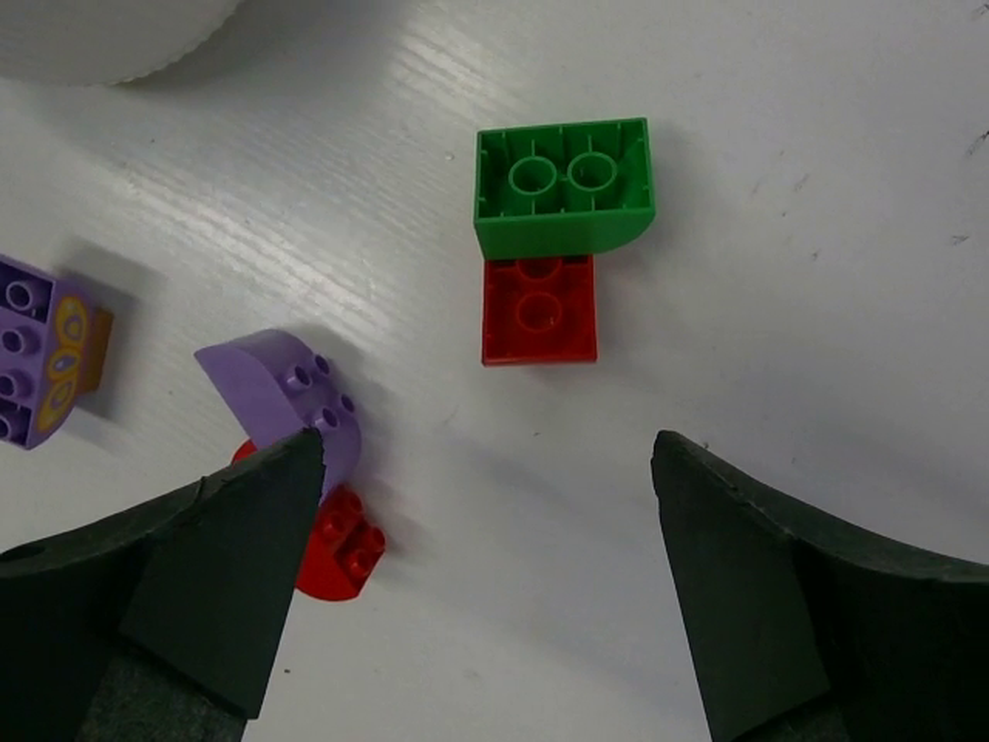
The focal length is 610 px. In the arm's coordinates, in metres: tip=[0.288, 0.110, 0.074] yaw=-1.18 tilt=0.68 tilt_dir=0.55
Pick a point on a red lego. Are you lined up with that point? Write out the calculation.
Red lego: pixel (541, 320)
Where the gripper would land if lowered straight down: (516, 385)
Offset right in the image ≈ 0.011 m
Offset up in the image ≈ 0.026 m
Image right, in the arm's axes = (cos(yaw), sin(yaw)) = (cos(-1.18), sin(-1.18)) = (0.381, -0.925)
Image up, in the arm's axes = (-sin(yaw), cos(yaw)) = (0.925, 0.381)
Move = offset right × image right + offset up × image up = 0.011 × (0.381, -0.925) + 0.026 × (0.925, 0.381) = (0.028, 0.000) m
New position = tip + move = (0.288, 0.110) + (0.028, 0.000) = (0.316, 0.110) m
Distance to move = √(0.028² + 0.000²) = 0.028 m
Lined up (within 0.02 m)? 0.028 ≥ 0.02, so no
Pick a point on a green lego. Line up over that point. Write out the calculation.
Green lego: pixel (564, 189)
Where the gripper would land if lowered straight down: (516, 385)
Offset right in the image ≈ 0.017 m
Offset up in the image ≈ 0.062 m
Image right, in the arm's axes = (cos(yaw), sin(yaw)) = (cos(-1.18), sin(-1.18)) = (0.381, -0.925)
Image up, in the arm's axes = (-sin(yaw), cos(yaw)) = (0.925, 0.381)
Move = offset right × image right + offset up × image up = 0.017 × (0.381, -0.925) + 0.062 × (0.925, 0.381) = (0.064, 0.008) m
New position = tip + move = (0.288, 0.110) + (0.064, 0.008) = (0.352, 0.118) m
Distance to move = √(0.064² + 0.008²) = 0.064 m
Lined up before moving (within 0.02 m)? 0.064 ≥ 0.02, so no
